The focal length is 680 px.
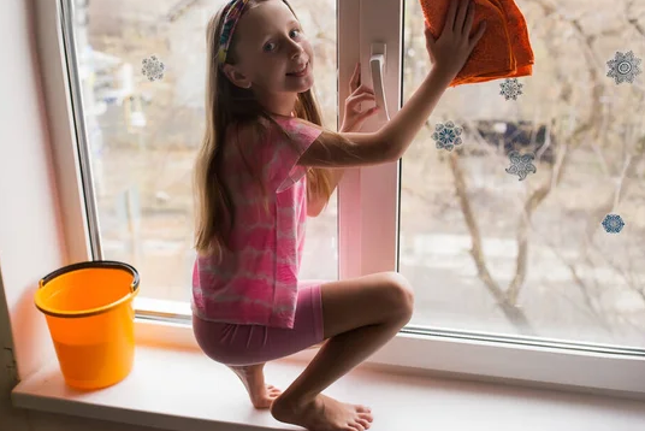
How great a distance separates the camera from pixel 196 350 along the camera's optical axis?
1405 millimetres

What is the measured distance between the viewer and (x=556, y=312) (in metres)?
1.21

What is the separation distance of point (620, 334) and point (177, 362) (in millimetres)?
837

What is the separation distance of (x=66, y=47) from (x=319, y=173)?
1.86 ft

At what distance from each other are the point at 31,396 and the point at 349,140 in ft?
2.62

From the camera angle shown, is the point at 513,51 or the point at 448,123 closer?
the point at 513,51

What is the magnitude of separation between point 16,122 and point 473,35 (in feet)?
2.77

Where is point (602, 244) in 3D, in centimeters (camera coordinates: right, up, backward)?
(47, -5, -114)

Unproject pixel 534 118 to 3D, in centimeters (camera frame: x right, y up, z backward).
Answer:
(34, 16, -110)

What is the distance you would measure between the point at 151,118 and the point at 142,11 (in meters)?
0.20

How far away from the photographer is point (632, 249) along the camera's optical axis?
113 cm

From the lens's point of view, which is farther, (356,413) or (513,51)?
(356,413)

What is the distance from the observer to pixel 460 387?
1.26m

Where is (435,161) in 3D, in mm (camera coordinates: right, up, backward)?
(195, 93, -1169)

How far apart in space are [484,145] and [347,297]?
35cm

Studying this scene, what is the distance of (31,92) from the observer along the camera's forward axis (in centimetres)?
130

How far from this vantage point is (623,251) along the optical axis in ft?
3.73

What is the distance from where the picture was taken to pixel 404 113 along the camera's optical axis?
0.98 meters

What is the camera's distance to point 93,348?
48.8 inches

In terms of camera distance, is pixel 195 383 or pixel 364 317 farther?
pixel 195 383

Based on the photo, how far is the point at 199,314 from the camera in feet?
3.68
